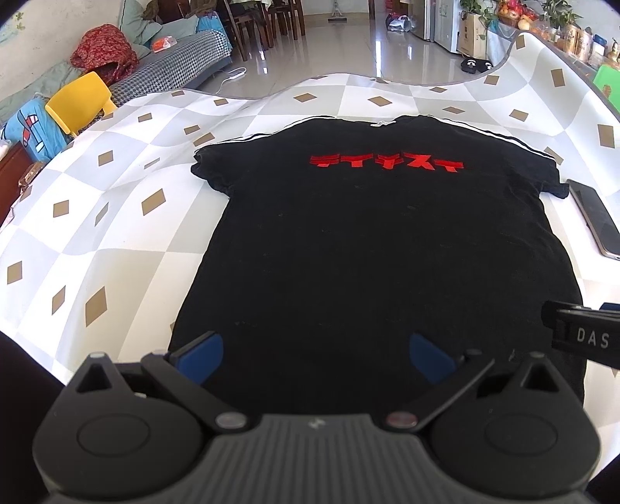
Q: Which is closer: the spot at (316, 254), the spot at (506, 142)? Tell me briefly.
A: That would be the spot at (316, 254).
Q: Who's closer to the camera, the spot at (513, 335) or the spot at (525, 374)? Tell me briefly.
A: The spot at (525, 374) is in front.
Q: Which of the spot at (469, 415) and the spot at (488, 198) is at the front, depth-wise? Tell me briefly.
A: The closer one is the spot at (469, 415).
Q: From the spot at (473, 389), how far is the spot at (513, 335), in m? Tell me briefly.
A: About 0.204 metres apart.
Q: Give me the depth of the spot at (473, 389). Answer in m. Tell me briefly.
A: 0.072 metres.
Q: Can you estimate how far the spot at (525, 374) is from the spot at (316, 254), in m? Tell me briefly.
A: 0.241 metres
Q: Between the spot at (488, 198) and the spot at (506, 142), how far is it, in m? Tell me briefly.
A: They're about 0.181 metres apart.
